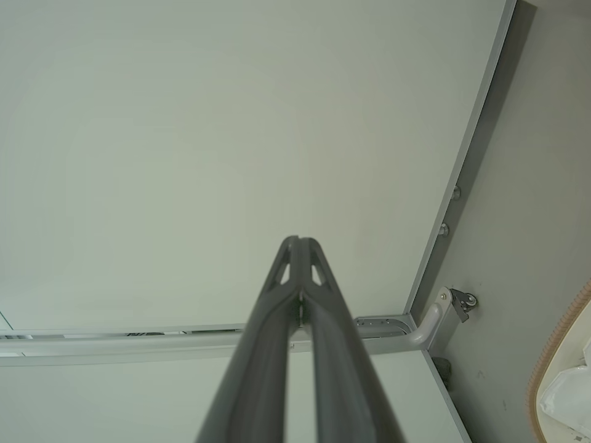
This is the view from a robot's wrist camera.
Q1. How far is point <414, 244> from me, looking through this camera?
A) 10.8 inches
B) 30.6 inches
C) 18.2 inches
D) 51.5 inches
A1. B) 30.6 inches

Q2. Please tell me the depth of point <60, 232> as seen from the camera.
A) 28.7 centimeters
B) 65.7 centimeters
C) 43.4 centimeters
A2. B) 65.7 centimeters

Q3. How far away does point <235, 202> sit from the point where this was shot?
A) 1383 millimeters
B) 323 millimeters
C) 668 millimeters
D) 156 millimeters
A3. C) 668 millimeters

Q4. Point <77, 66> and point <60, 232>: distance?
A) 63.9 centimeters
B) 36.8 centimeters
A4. B) 36.8 centimeters

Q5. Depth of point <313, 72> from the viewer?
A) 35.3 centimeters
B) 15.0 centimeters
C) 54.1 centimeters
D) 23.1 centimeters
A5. C) 54.1 centimeters

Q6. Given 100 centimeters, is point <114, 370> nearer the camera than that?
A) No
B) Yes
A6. B) Yes

